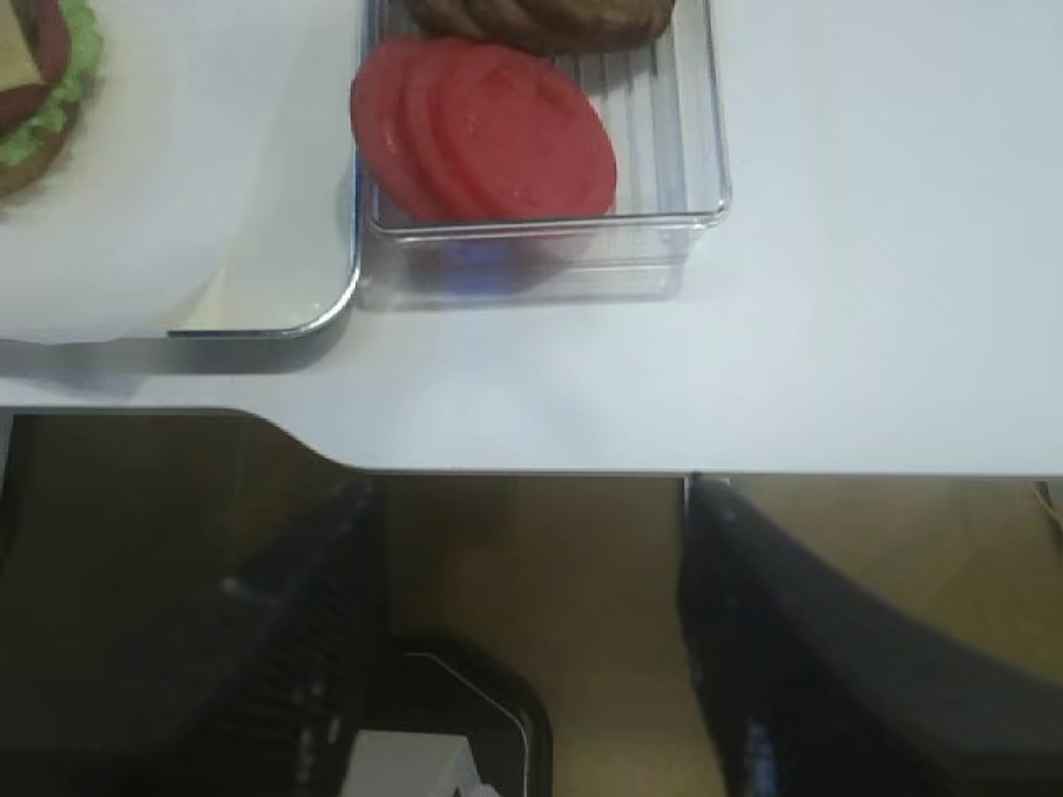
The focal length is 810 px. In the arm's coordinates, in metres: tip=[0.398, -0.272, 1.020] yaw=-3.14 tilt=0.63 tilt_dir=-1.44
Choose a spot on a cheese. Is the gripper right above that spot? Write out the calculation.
Cheese: at (20, 70)
Spot straight below the gripper: (594, 572)
Error right in the picture ≈ -0.216 m
Error up in the picture ≈ 0.186 m
Picture right, in the arm's axes = (cos(yaw), sin(yaw)) = (cos(-3.14), sin(-3.14)) = (-1.000, -0.002)
Picture up, in the arm's axes = (-sin(yaw), cos(yaw)) = (0.002, -1.000)
Move = error right × picture right + error up × picture up = -0.216 × (-1.000, -0.002) + 0.186 × (0.002, -1.000) = (0.216, -0.186) m
Target = tip + move = (0.398, -0.272) + (0.216, -0.186) = (0.614, -0.458) m
Length of the move = √(0.216² + (-0.186)²) = 0.285 m
Lined up (within 0.02 m)? 0.285 ≥ 0.02, so no
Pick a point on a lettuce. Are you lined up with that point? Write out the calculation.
Lettuce: at (24, 140)
Spot straight below the gripper: (594, 572)
Error right in the picture ≈ -0.223 m
Error up in the picture ≈ 0.165 m
Picture right, in the arm's axes = (cos(yaw), sin(yaw)) = (cos(-3.14), sin(-3.14)) = (-1.000, -0.002)
Picture up, in the arm's axes = (-sin(yaw), cos(yaw)) = (0.002, -1.000)
Move = error right × picture right + error up × picture up = -0.223 × (-1.000, -0.002) + 0.165 × (0.002, -1.000) = (0.223, -0.165) m
Target = tip + move = (0.398, -0.272) + (0.223, -0.165) = (0.621, -0.437) m
Length of the move = √(0.223² + (-0.165)²) = 0.277 m
Lined up (within 0.02 m)? 0.277 ≥ 0.02, so no
